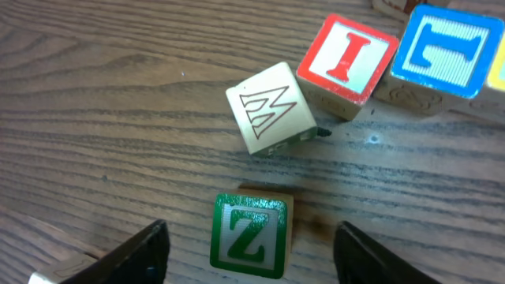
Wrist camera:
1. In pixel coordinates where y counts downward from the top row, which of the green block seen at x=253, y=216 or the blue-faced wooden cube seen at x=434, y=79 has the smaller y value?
the blue-faced wooden cube
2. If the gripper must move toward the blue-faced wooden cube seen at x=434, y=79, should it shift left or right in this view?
right
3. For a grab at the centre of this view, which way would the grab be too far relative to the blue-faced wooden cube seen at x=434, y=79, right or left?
left
